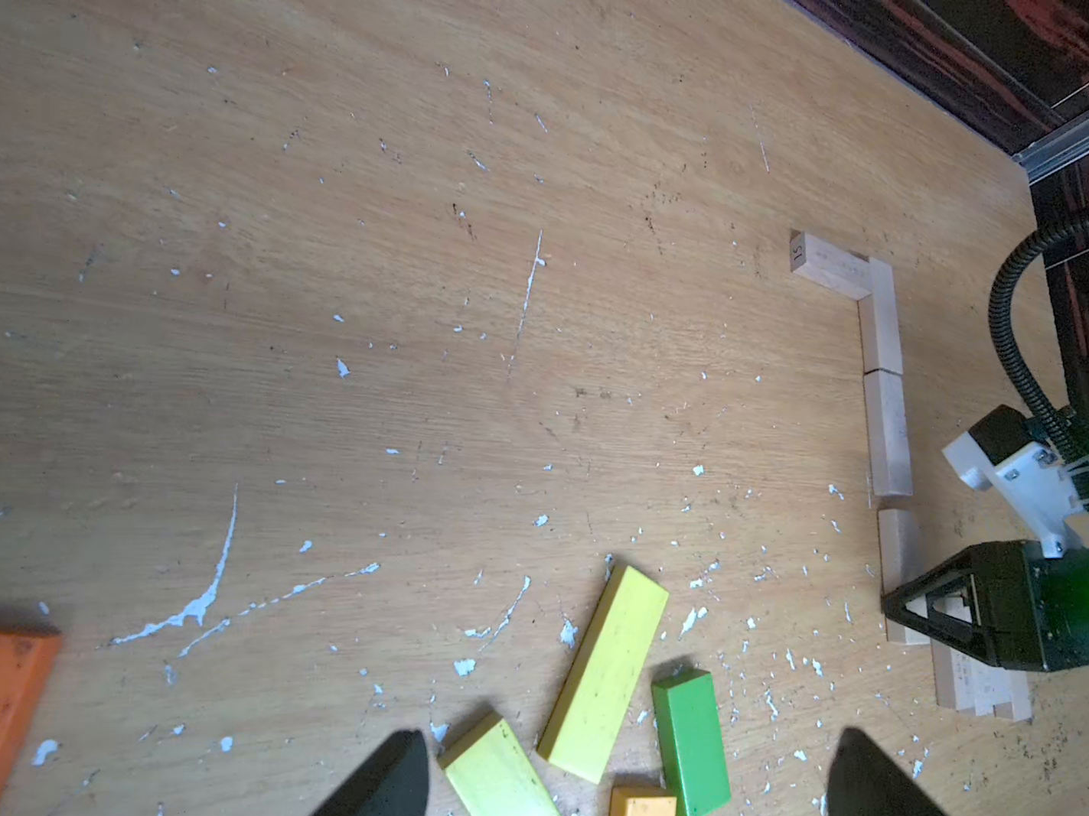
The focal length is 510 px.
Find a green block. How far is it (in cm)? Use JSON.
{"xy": [693, 756], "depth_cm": 25.8}
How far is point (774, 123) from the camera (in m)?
0.403
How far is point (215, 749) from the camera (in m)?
0.180
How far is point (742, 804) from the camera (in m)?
0.286
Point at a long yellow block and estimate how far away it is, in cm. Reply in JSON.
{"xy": [586, 718], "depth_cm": 23.5}
